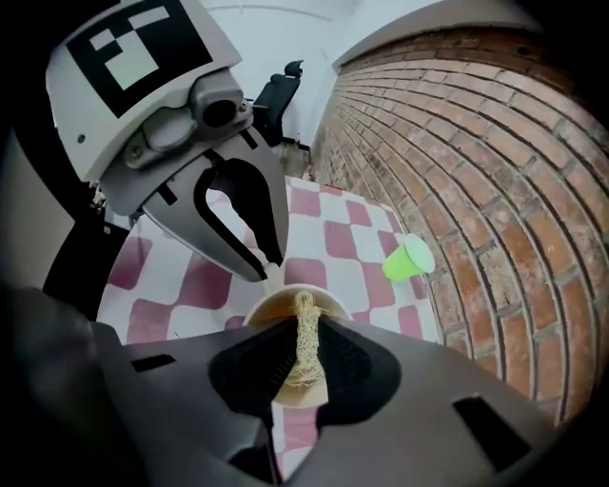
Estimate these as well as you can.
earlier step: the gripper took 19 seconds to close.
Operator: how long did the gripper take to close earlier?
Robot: it took 19 seconds to close.
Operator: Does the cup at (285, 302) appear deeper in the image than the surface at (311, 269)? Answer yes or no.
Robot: No
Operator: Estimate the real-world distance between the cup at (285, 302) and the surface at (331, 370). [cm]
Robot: About 6.7 cm.
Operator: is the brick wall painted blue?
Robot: no, the bricks are a reddish brown.
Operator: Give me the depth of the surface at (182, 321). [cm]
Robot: About 13.1 cm from the camera.
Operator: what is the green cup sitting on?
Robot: the checkered tablecloth
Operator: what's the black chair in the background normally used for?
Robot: it's normally used for sitting on.
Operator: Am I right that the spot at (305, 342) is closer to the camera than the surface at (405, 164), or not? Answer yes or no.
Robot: Yes
